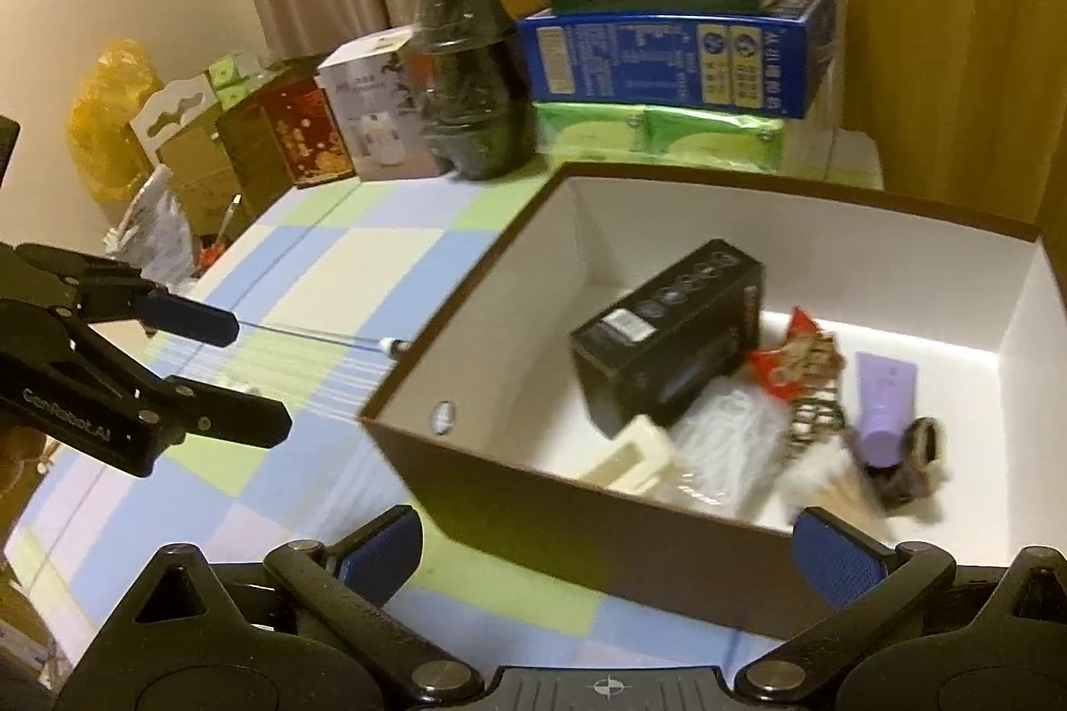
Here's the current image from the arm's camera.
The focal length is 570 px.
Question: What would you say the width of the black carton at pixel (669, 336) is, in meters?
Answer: About 0.076 meters across.

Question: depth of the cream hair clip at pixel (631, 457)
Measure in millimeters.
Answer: Estimated at 302 millimeters.

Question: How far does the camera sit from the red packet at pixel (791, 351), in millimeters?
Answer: Roughly 357 millimeters from the viewpoint.

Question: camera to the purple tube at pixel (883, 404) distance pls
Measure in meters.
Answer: Close to 0.309 meters.

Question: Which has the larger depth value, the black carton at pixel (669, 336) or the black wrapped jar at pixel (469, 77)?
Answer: Farther: the black wrapped jar

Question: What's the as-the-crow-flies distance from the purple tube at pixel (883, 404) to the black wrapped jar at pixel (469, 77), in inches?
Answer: Straight line: 20.3 inches.

